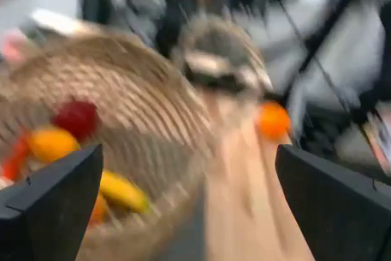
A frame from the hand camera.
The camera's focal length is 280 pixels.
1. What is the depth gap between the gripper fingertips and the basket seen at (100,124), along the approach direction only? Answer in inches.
15.6
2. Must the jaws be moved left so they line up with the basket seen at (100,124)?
Yes
